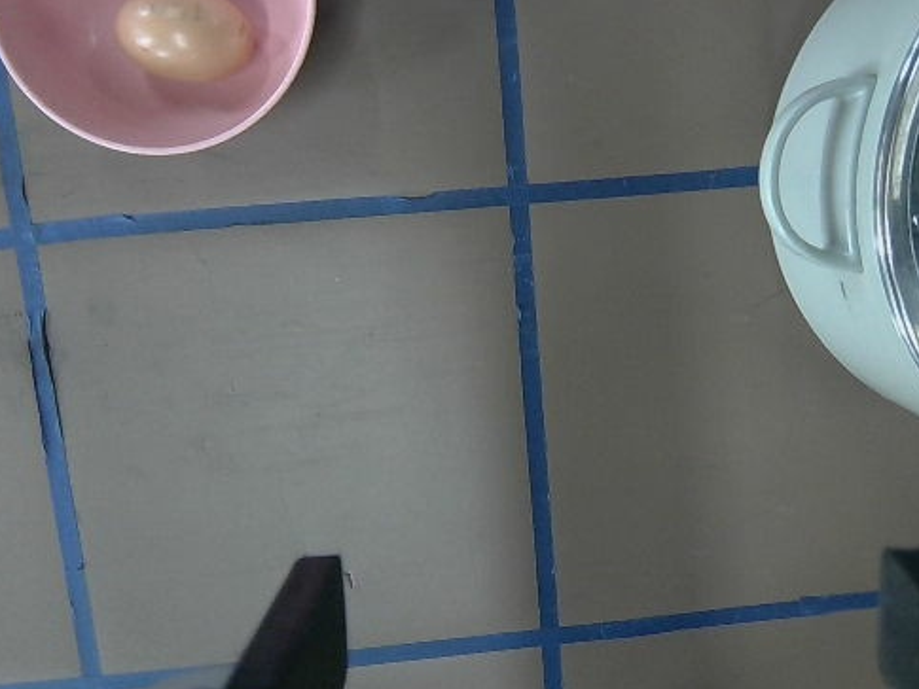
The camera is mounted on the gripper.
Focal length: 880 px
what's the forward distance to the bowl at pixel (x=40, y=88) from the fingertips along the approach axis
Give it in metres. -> 0.216 metres
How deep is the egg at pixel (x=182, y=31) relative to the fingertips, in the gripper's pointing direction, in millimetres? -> 253 millimetres
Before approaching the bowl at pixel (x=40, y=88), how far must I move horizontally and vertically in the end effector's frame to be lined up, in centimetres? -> Left by 21.9 centimetres, up by 10.6 centimetres
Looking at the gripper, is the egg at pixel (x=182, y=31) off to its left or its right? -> Left
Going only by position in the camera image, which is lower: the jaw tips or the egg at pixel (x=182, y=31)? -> The jaw tips
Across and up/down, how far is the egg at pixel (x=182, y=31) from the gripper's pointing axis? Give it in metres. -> Left by 0.174 metres, up by 0.135 metres
